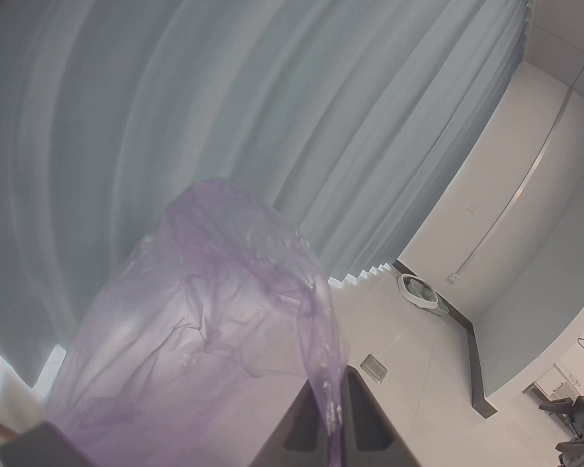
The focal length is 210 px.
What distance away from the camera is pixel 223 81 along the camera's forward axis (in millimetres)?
260

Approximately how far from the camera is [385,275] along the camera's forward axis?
1.730 m

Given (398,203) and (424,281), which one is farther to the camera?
(424,281)

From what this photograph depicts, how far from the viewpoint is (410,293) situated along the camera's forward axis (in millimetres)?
1493

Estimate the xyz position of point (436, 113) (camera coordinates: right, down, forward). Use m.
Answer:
(0.594, -0.551, 0.719)

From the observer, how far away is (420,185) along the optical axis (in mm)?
1124

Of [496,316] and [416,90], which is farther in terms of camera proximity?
[496,316]

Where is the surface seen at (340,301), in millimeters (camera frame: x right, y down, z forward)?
(273, 386, 1124)

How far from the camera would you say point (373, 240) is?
119.9cm

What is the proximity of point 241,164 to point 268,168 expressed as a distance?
2.45 inches

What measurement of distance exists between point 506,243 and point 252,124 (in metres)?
2.192

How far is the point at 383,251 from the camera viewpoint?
4.939 feet

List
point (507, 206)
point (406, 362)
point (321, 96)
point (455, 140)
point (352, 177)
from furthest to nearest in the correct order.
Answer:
point (507, 206), point (455, 140), point (406, 362), point (352, 177), point (321, 96)

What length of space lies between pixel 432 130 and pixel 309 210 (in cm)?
74.0

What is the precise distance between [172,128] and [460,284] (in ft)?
7.522

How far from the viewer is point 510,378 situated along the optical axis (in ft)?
1.800

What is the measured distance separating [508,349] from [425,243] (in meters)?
1.249

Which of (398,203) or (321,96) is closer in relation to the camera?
(321,96)

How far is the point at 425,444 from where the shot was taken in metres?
0.434

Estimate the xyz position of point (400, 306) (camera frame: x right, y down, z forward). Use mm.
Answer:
(796, 534, 1351)

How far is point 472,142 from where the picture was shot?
1.361 meters

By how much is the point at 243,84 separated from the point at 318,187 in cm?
34.6

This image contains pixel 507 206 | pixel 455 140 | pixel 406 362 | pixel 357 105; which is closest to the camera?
pixel 357 105
